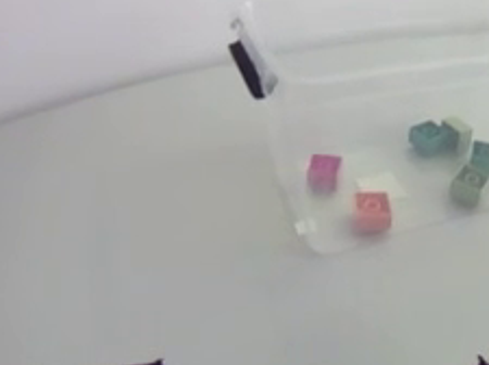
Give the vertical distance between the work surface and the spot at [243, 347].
0.000 metres
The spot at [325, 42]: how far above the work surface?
0.129 metres
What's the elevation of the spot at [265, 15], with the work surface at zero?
0.163 metres
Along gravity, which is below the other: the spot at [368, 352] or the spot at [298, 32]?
The spot at [368, 352]
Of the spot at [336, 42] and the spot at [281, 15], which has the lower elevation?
The spot at [336, 42]
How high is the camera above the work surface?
0.317 metres
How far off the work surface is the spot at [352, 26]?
0.141 metres
